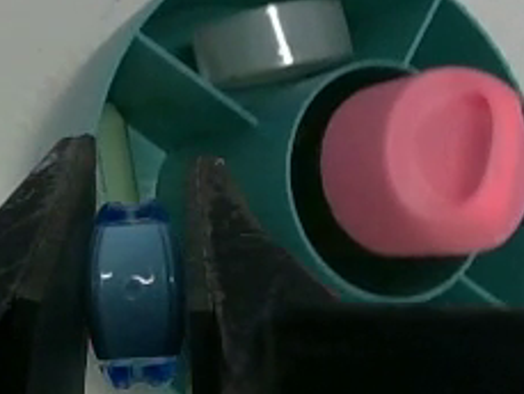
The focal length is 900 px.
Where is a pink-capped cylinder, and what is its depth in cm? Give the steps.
Position in the image: (429, 154)
Opposite edges: (422, 75), (431, 256)
Span in pixels = √((431 - 422)² + (256 - 75)²) = 181 px
Physical span ≈ 4.1 cm
Distance = focal length × physical span / span in pixels = 900 × 4.1 / 181 = 20.4 cm
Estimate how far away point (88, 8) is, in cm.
33.6
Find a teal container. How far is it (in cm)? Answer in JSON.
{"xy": [408, 28], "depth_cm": 27.8}
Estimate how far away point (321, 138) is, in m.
0.228
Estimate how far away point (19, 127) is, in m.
0.317
